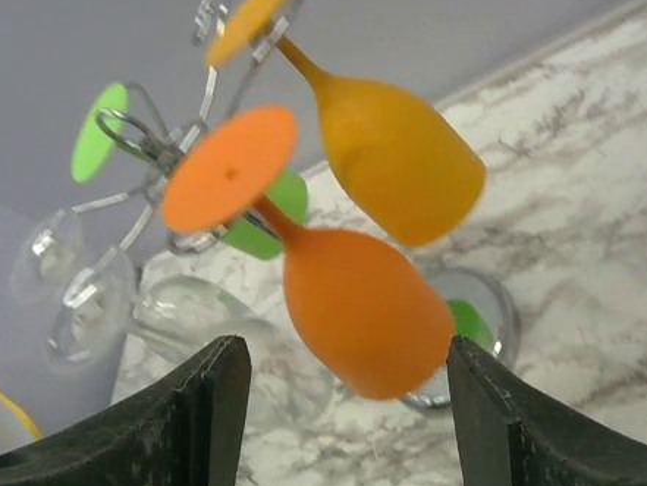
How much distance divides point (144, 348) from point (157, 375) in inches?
3.05

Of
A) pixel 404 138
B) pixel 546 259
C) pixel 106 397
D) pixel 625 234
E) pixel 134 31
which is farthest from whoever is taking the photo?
pixel 106 397

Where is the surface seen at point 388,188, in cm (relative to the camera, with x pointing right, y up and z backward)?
(3.7, 3.1, -32.9)

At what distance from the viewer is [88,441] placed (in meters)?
0.08

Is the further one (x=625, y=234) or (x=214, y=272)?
(x=214, y=272)

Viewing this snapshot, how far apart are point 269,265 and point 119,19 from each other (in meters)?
0.35

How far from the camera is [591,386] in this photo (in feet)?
1.43

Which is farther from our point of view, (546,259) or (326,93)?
(546,259)

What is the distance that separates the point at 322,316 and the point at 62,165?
71.6 centimetres

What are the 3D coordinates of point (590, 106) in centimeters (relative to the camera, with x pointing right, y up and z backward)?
(26.8, 13.7, -56.3)

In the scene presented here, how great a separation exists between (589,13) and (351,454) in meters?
0.53

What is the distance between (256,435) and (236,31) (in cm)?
49.5

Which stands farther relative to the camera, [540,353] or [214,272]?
[214,272]

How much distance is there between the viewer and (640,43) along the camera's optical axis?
1.824 ft

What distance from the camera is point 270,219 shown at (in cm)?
28.1

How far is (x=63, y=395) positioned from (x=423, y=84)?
2.398ft

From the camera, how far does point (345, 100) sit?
0.32 m

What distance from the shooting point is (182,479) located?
98 millimetres

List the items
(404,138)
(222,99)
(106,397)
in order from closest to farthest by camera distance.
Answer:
1. (404,138)
2. (222,99)
3. (106,397)

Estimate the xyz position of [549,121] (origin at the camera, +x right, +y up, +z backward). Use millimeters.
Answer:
(236, 127, -591)

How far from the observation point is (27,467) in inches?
2.75

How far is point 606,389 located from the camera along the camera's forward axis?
42.8 cm

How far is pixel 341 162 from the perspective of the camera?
1.085 feet
